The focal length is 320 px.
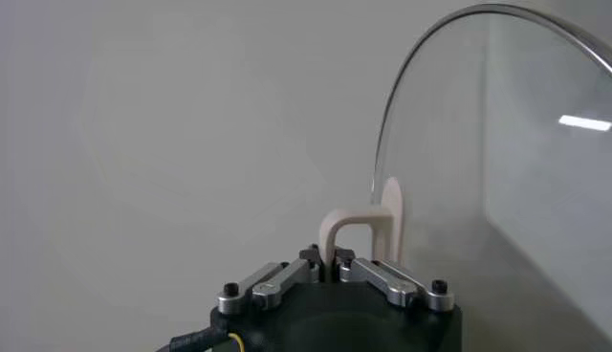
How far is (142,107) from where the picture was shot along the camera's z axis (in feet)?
2.18

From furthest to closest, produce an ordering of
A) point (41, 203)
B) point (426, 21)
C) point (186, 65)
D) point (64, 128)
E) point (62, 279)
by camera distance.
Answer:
point (62, 279)
point (41, 203)
point (64, 128)
point (186, 65)
point (426, 21)

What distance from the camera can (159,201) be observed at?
0.72m

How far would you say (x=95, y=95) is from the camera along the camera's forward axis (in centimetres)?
67.3

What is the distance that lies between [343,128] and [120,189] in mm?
531

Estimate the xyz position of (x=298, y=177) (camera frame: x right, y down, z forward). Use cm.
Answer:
(-2.2, -0.3, 66.9)

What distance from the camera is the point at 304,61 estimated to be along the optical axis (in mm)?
599

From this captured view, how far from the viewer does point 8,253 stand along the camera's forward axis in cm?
82.2

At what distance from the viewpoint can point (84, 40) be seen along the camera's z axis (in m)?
0.64

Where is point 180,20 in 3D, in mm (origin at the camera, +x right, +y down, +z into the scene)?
(-249, -306, 603)

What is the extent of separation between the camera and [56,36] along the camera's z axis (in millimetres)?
650

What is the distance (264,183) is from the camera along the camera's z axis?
2.229 feet

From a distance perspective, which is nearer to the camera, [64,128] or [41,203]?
[64,128]

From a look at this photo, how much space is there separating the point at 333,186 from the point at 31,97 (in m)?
0.70

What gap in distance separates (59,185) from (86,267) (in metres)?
0.22

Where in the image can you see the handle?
[360,230]

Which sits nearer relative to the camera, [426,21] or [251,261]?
[426,21]

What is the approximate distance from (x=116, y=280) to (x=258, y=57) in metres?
0.67
